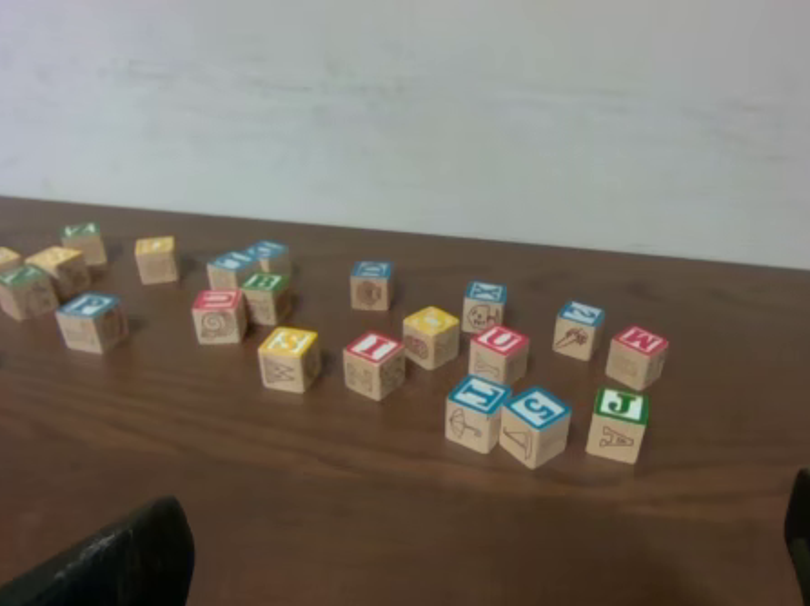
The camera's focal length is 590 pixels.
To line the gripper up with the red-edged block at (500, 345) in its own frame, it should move 2 centimeters right and 11 centimeters down.
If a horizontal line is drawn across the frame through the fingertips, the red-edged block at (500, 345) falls above it.
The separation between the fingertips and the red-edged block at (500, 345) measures 30 centimeters.
